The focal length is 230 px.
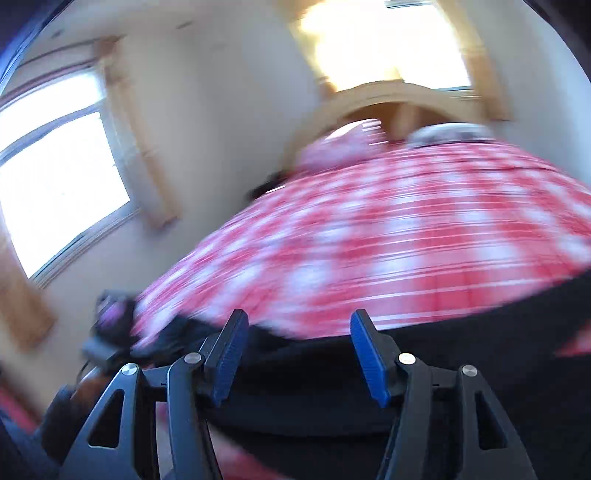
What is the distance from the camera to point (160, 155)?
154.9 cm

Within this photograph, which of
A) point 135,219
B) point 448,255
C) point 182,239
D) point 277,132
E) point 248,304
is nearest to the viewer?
point 448,255

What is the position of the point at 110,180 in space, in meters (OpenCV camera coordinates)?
(-1.367, -0.468, 1.227)

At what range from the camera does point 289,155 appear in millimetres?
1991

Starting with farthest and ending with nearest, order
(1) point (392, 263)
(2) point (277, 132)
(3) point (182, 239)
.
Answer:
(2) point (277, 132), (3) point (182, 239), (1) point (392, 263)

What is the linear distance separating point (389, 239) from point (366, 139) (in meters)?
1.066

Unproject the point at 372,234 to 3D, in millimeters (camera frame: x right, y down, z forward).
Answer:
(163, -12, 463)

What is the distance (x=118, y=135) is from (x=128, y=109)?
0.747 feet

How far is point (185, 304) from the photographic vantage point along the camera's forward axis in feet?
1.561

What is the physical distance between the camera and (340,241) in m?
0.488

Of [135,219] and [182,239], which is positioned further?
[182,239]

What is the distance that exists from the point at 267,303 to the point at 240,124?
2187 mm

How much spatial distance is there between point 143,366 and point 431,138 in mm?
1636

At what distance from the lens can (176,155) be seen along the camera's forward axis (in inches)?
66.17

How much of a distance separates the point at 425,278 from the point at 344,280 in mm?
137

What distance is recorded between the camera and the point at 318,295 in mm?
355

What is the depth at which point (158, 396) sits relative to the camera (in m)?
0.060

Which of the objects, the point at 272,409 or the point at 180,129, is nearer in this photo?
the point at 272,409

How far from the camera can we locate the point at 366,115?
5.130ft

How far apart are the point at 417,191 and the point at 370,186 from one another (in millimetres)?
219

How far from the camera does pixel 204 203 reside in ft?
6.168

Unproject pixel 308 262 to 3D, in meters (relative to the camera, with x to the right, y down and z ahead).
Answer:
(0.025, 0.046, 0.459)

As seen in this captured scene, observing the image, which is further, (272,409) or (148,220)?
(148,220)
